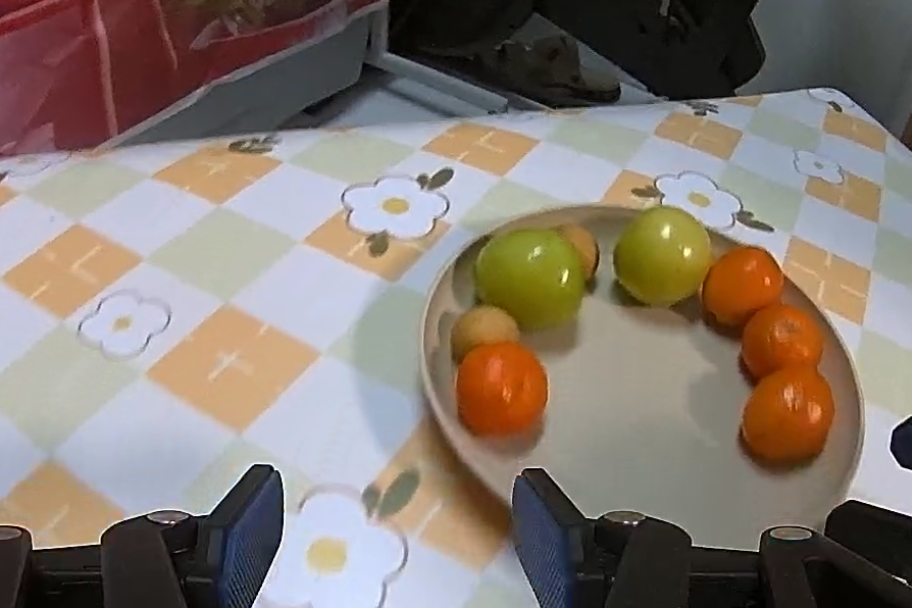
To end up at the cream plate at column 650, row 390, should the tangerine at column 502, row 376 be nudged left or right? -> right
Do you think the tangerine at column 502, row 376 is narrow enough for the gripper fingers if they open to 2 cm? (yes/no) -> no
